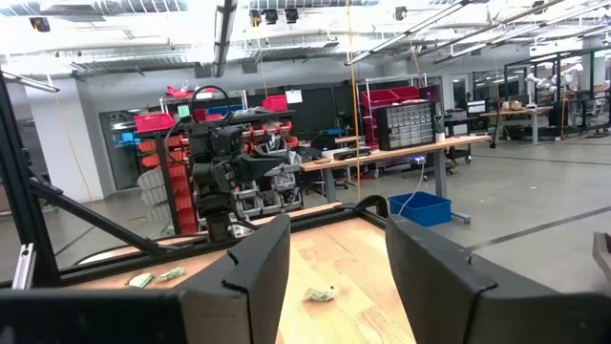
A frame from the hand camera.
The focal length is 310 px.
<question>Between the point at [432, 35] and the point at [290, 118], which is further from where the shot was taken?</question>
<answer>The point at [432, 35]</answer>
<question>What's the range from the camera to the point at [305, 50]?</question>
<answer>17 feet</answer>
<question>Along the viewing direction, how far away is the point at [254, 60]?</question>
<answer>17 feet</answer>
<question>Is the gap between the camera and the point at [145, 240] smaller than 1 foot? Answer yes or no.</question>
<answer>No</answer>
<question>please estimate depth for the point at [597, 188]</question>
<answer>10 feet</answer>
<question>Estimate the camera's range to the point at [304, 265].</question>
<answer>2 feet</answer>
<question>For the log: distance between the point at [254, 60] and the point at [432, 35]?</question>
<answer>10 feet</answer>
